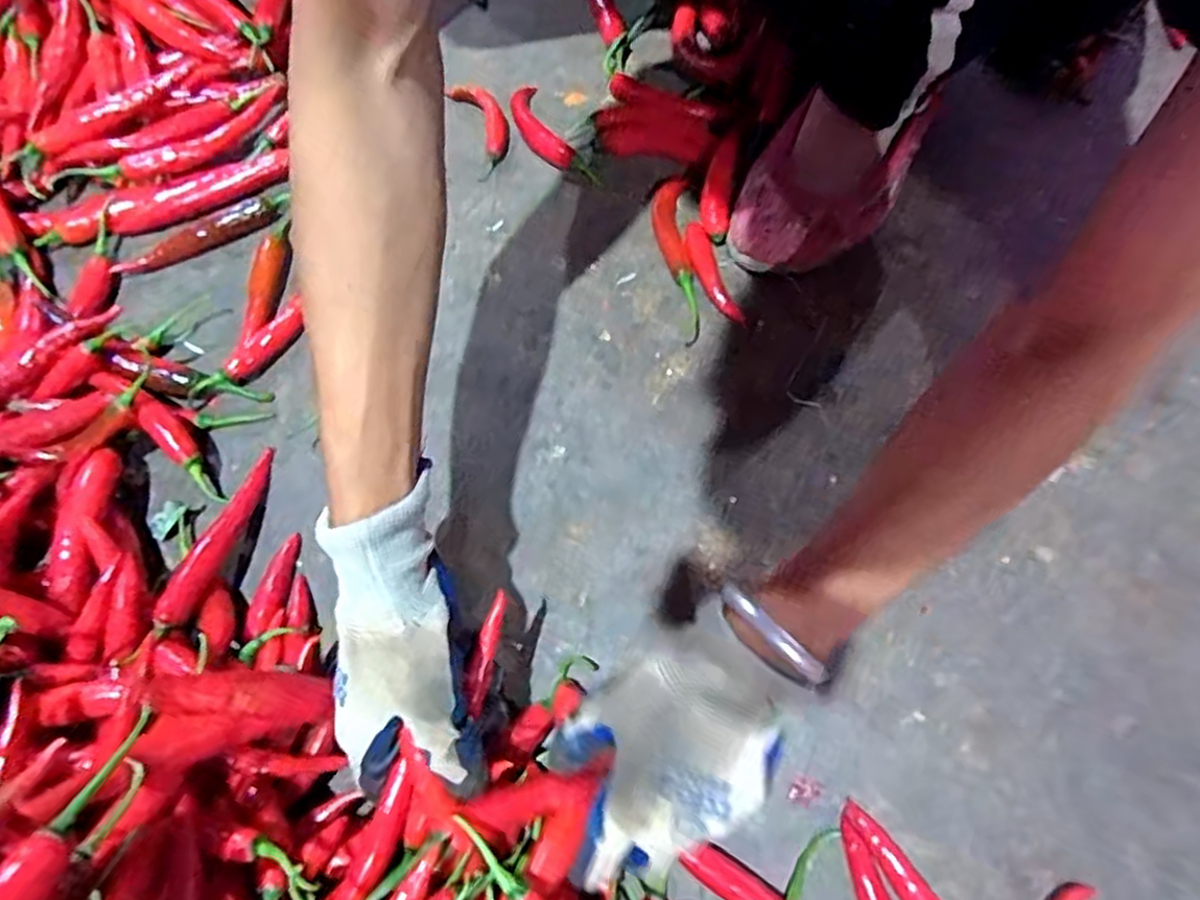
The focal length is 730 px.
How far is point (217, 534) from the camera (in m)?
0.446
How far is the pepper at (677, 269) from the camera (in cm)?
52.0
